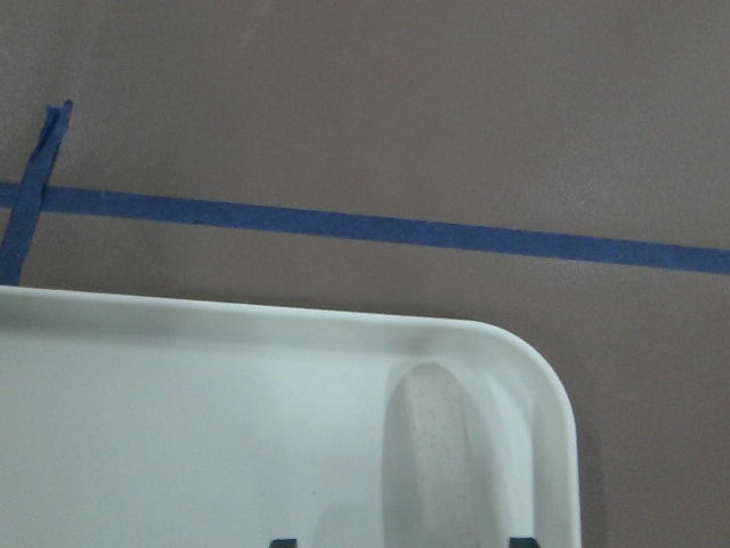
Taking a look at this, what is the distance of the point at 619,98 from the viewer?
8.59 inches

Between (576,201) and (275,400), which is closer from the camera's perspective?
(275,400)

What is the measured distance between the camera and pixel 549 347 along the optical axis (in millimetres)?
185

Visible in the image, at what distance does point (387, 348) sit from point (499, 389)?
0.041 metres

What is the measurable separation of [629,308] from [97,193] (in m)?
0.197

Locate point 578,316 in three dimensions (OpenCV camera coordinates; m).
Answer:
(0.076, 0.014, 0.189)

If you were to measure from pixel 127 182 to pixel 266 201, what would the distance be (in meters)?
0.052

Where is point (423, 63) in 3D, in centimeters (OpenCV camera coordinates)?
(2.4, -8.8, 21.9)

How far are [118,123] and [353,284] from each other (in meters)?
0.111

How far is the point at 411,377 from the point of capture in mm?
180

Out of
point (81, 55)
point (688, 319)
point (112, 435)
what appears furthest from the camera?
point (81, 55)

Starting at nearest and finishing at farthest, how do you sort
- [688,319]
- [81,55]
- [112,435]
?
[112,435] < [688,319] < [81,55]

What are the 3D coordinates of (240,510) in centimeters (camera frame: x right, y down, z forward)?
(-3.9, 7.3, 16.6)

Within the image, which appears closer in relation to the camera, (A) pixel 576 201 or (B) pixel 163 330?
(B) pixel 163 330

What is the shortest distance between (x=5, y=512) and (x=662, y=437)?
21.2cm

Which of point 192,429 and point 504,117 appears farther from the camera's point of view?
point 504,117

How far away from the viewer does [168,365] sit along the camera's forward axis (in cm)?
17.8

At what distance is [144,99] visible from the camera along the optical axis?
207 millimetres

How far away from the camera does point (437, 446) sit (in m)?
0.174

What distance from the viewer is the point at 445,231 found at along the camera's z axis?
19.6 centimetres

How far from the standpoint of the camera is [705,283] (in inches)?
7.69

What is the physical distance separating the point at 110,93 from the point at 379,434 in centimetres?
16.5

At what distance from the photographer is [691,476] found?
17.4 cm
